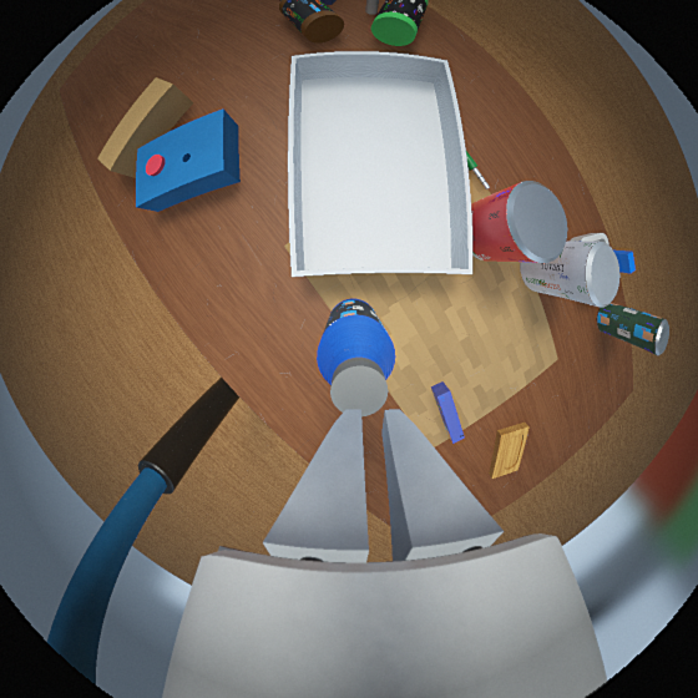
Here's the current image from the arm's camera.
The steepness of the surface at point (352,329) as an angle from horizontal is 67°.
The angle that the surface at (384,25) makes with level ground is 90°.
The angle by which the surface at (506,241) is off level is 90°.
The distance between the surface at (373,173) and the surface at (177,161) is 8.8 inches.
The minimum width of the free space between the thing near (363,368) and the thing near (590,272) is 7.8 inches.
